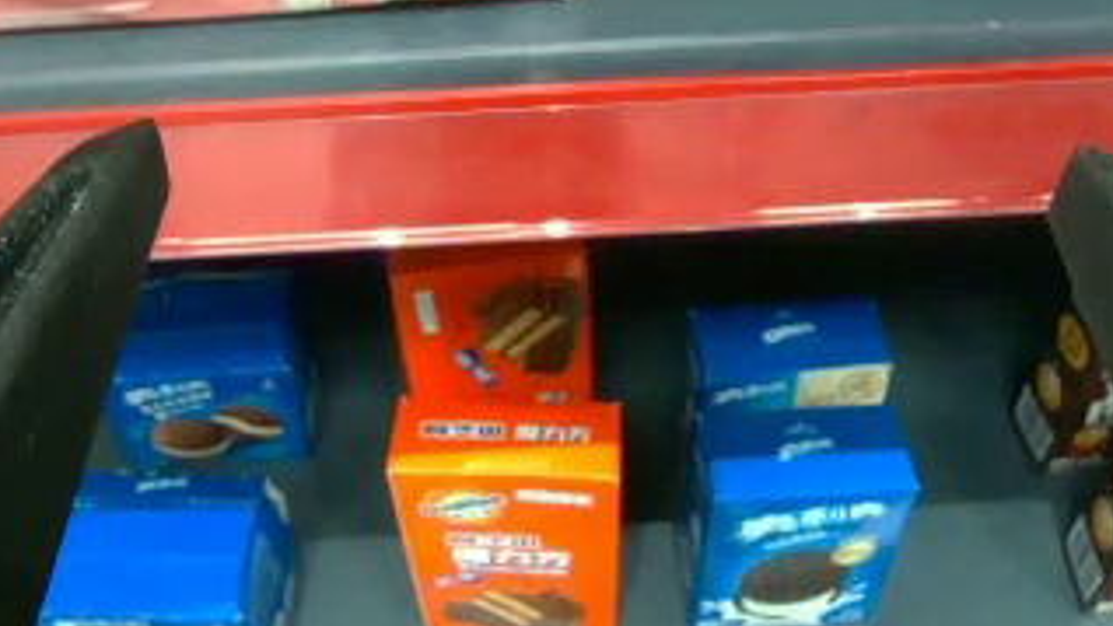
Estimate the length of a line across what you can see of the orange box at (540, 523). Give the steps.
Actual span ≈ 9.8 cm
Opposite edges: (401, 518), (618, 526)
Apparent span = √((618 − 401)² + (526 − 518)²) = 217 px
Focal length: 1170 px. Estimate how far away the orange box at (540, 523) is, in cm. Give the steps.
Depth = focal length × actual span / apparent span = 1170 × 9.8 / 217 = 52.8 cm
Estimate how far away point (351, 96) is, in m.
0.29
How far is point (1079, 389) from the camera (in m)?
0.62
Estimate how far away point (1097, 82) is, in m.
0.29
